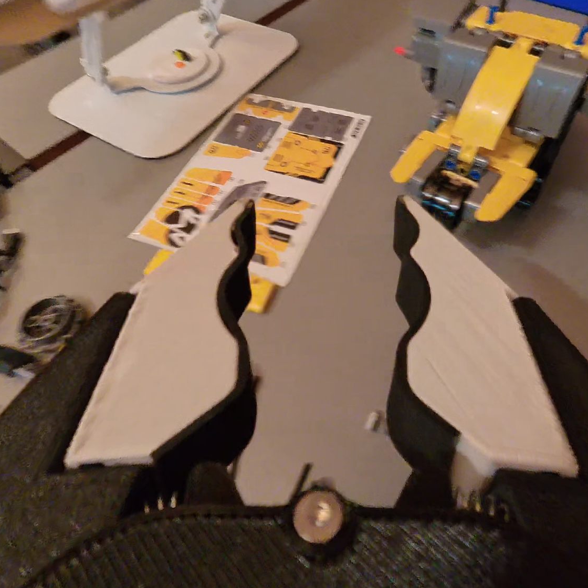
3D dist the spot at pixel 18,50 to the spot at pixel 90,361: 251 cm
distance to the spot at pixel 212,128 minus distance to the spot at pixel 200,457: 31 cm
lens-to-spot at pixel 238,284 distance: 10 cm
